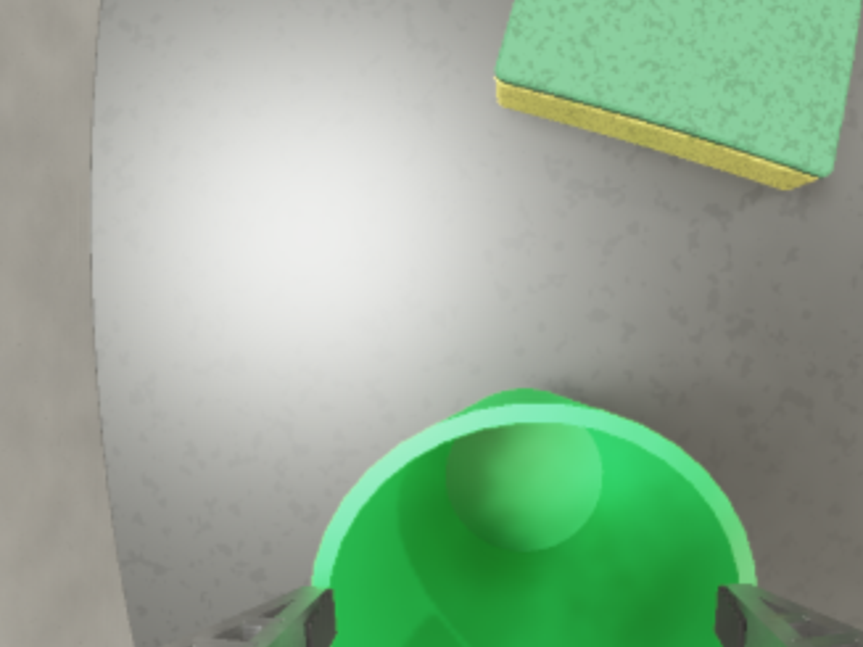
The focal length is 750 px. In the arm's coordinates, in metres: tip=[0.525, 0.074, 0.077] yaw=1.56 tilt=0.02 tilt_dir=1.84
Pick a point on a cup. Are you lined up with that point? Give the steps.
Cup: at (531, 600)
Where the gripper would land: (518, 468)
Offset right in the picture ≈ 0.003 m
Offset up in the picture ≈ -0.030 m
Picture right, in the arm's axes = (cos(yaw), sin(yaw)) = (cos(1.56), sin(1.56)) = (0.011, 1.000)
Picture up, in the arm's axes = (-sin(yaw), cos(yaw)) = (-1.000, 0.011)
Move = offset right * picture right + offset up * picture up = 0.003 * (0.011, 1.000) + (-0.030) * (-1.000, 0.011) = (0.030, 0.003) m
New position = tip + move = (0.525, 0.074) + (0.030, 0.003) = (0.555, 0.077) m
Length of the move = sqrt(0.030^2 + 0.003^2) = 0.030 m
Lined up (within 0.02 m)? 0.030 >= 0.02, so no
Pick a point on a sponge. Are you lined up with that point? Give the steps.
Sponge: at (682, 40)
Where the gripper would land: (518, 468)
Offset right in the picture ≈ 0.046 m
Offset up in the picture ≈ 0.124 m
Picture right, in the arm's axes = (cos(yaw), sin(yaw)) = (cos(1.56), sin(1.56)) = (0.011, 1.000)
Picture up, in the arm's axes = (-sin(yaw), cos(yaw)) = (-1.000, 0.011)
Move = offset right * picture right + offset up * picture up = 0.046 * (0.011, 1.000) + 0.124 * (-1.000, 0.011) = (-0.123, 0.047) m
New position = tip + move = (0.525, 0.074) + (-0.123, 0.047) = (0.402, 0.121) m
Length of the move = sqrt((-0.123)^2 + 0.047^2) = 0.132 m
Lined up (within 0.02 m)? 0.132 >= 0.02, so no
